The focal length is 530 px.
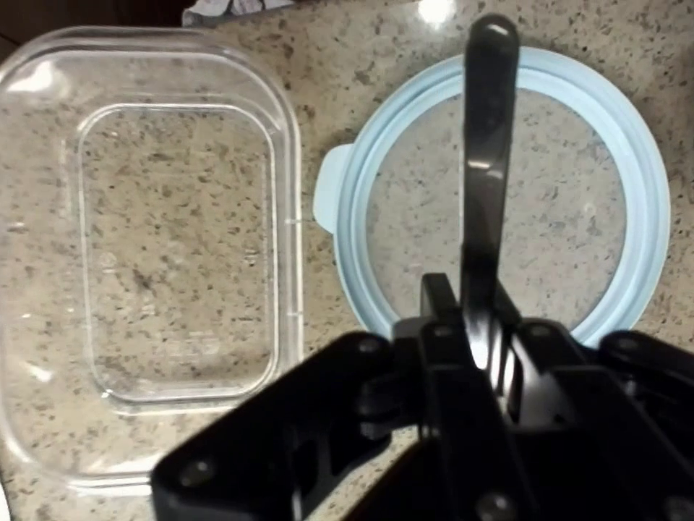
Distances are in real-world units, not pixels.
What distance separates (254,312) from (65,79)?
0.15 metres

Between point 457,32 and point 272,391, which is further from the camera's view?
point 457,32

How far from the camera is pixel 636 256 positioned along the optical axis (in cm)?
30.1

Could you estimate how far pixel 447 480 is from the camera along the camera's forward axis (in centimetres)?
7.4

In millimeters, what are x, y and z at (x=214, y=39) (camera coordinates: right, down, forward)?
(-68, -114, 276)

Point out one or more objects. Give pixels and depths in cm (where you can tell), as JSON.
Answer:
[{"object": "clear plastic container", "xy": [142, 253]}, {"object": "spoon", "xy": [487, 145], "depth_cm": 12.6}, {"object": "flat round lid", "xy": [648, 195], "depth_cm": 29.3}]

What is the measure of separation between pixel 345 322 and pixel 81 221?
0.15 m

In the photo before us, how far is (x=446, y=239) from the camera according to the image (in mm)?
296

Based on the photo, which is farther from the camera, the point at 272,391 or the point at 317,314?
the point at 317,314

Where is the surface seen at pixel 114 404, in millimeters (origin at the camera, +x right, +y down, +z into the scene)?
(-124, 77, 289)

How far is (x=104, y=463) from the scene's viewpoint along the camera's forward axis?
292 mm

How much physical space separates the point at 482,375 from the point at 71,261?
0.25 m

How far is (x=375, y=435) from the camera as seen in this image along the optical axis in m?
0.12

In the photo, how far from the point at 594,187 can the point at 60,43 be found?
11.52 inches

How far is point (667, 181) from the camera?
288mm

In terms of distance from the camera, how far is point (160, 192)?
281 millimetres

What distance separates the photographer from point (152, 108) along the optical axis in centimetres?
27.6

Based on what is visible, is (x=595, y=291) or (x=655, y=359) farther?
(x=595, y=291)
